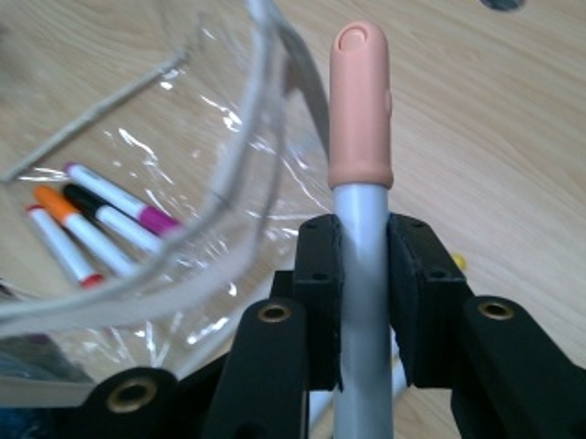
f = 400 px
Question: How much more depth does pixel (x=81, y=225) have than pixel (x=268, y=44) in millimeters?
Answer: 197

Question: the camera and pixel (x=330, y=375) less than 30 millimeters apart? Yes or no?
Answer: No

Question: does pixel (x=354, y=381) sit further than 60 millimeters away from the lens
Yes or no?
Answer: Yes

